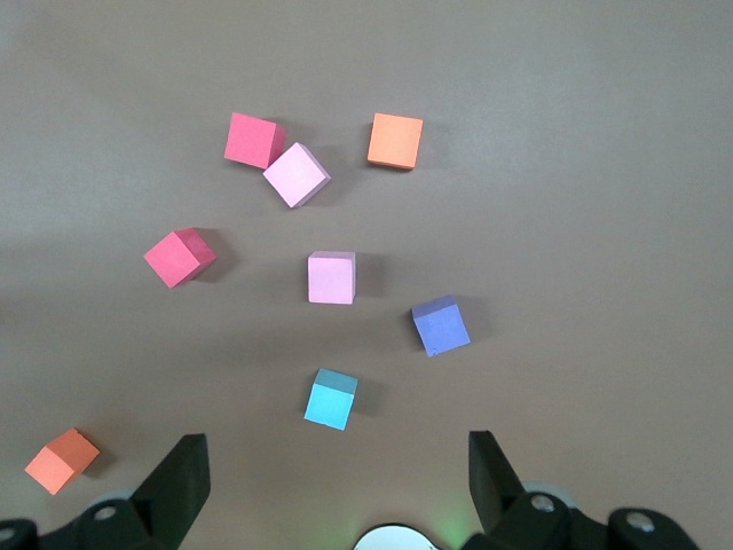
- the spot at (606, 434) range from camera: 67.6 centimeters
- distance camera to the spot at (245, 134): 57.7 centimeters
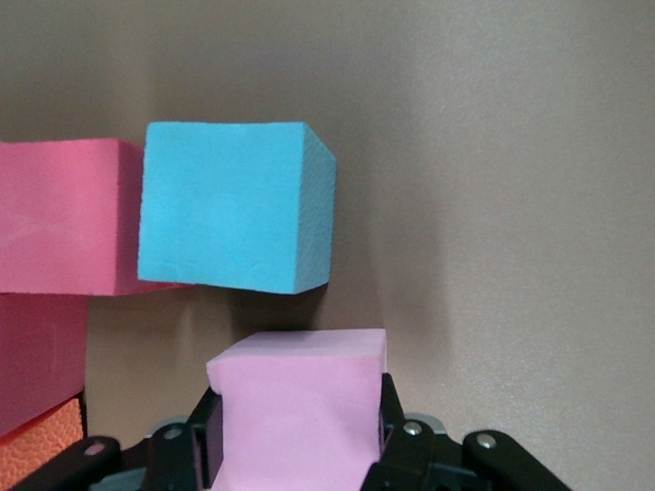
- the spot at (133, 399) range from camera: 20.9 centimeters
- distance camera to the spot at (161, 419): 20.6 centimeters
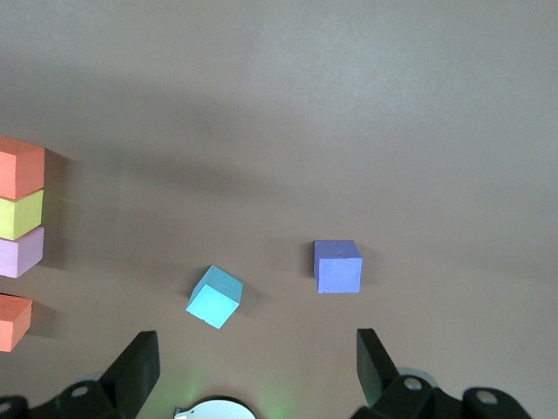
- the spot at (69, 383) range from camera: 64.1 centimeters
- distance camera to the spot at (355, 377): 63.7 centimeters
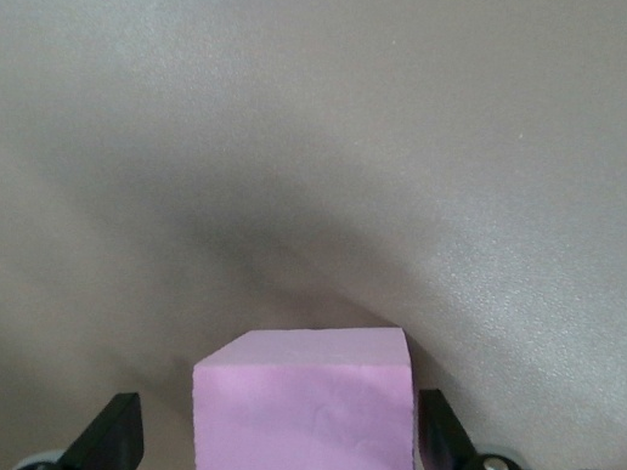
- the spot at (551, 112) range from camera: 17.8 centimeters
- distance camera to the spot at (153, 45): 20.5 centimeters
